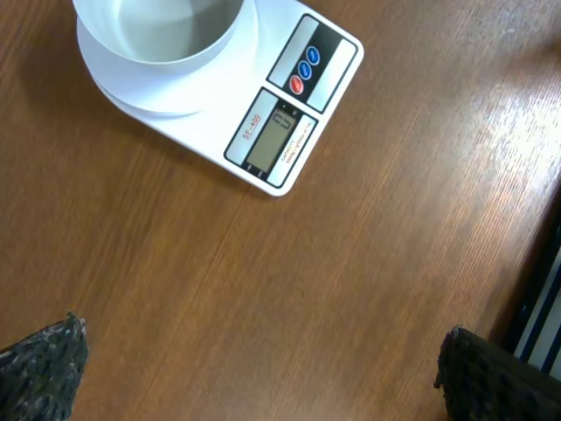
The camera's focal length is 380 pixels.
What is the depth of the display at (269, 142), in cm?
31.8
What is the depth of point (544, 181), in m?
0.338
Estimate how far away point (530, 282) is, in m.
0.330
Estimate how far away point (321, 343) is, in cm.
32.7
